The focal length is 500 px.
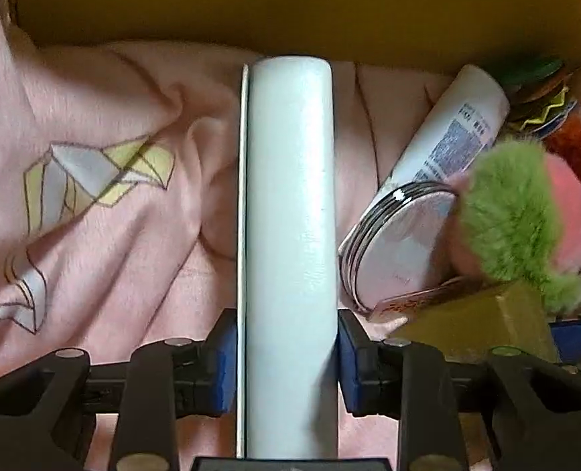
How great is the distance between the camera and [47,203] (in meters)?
0.135

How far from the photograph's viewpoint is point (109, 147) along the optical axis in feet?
0.524

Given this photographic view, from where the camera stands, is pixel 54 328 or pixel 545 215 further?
pixel 545 215

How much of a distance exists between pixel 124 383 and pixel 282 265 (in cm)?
6.6

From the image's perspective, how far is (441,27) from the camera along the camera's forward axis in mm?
201

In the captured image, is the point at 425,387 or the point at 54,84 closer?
the point at 425,387

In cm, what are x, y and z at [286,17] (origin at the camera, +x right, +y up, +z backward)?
(-0.2, 8.3, -17.8)

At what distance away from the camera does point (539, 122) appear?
0.223 meters

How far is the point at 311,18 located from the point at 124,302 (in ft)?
0.424

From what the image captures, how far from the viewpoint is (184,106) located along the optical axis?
0.177 metres

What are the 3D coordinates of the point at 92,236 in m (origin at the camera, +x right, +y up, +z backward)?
(-0.066, -0.001, -0.159)

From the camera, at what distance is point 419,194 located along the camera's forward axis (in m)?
0.220

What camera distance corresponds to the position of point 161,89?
0.170 meters

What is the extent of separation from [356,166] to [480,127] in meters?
0.067

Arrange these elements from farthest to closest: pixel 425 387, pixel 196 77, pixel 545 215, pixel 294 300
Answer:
1. pixel 545 215
2. pixel 196 77
3. pixel 294 300
4. pixel 425 387

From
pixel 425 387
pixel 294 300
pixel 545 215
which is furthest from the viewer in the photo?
pixel 545 215

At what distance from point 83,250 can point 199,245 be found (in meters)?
0.053

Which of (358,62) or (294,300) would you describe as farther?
(358,62)

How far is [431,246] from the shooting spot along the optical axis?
0.225m

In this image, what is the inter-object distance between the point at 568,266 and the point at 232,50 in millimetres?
178

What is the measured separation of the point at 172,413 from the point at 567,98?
24.7 centimetres

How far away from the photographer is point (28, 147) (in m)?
0.124

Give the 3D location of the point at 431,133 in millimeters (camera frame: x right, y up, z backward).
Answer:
(67, 48, -228)
